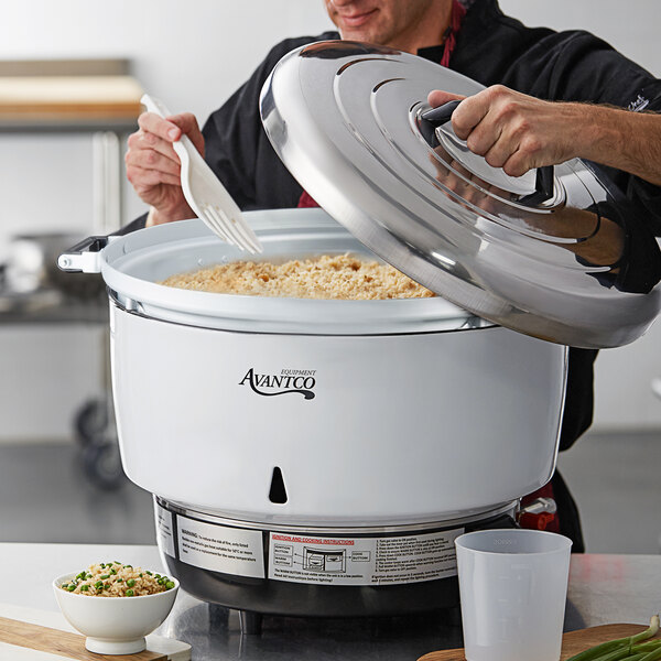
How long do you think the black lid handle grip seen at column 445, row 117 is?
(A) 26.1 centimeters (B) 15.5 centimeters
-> B
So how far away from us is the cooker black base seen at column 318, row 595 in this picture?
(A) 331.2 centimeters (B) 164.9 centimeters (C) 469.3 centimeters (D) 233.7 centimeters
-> B
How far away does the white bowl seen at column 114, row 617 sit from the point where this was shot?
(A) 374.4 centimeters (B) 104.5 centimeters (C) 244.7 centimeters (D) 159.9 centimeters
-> D
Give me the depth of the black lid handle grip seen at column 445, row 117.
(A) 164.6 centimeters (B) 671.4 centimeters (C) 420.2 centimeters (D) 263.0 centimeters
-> A
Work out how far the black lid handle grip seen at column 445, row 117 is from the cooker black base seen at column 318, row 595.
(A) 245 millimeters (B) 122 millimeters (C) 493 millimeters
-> C
